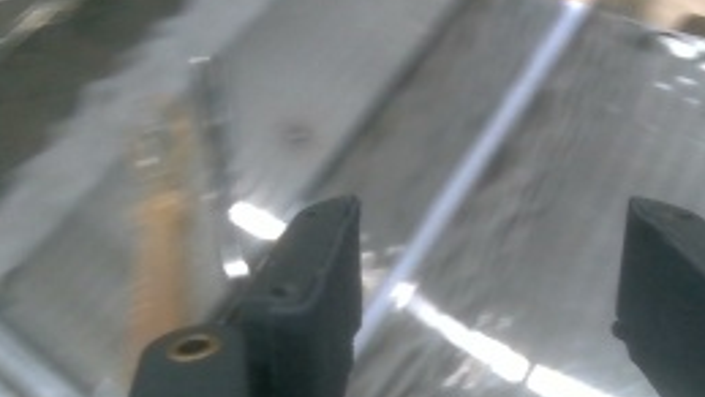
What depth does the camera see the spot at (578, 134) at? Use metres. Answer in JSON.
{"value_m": 0.221}

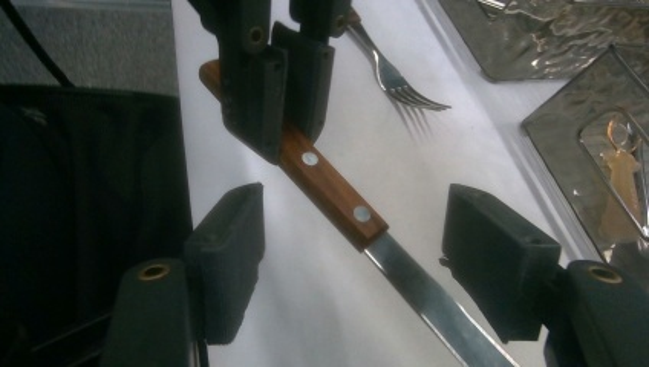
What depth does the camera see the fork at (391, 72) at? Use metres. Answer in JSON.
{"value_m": 0.250}

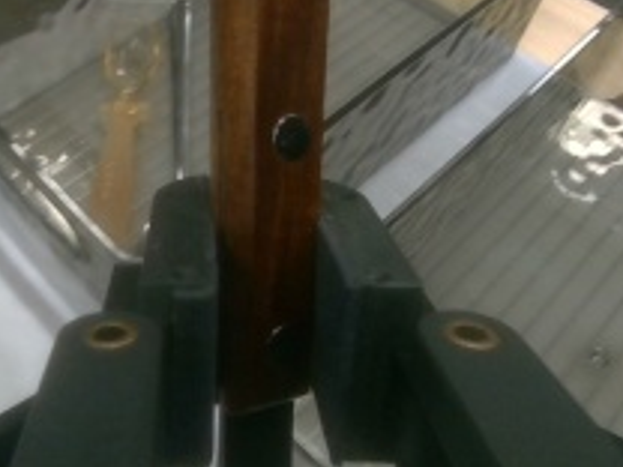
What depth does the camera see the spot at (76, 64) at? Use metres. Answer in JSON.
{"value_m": 0.318}

